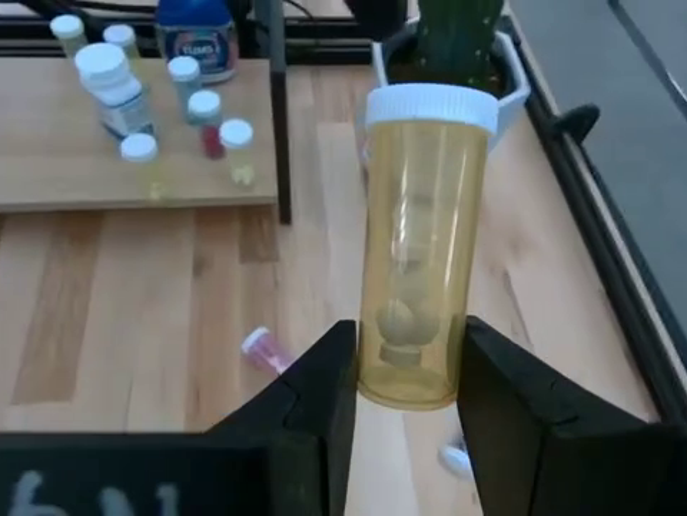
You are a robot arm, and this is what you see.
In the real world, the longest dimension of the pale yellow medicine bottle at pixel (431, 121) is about 6.5 centimeters.
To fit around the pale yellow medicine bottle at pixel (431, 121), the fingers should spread 2.2 centimeters.
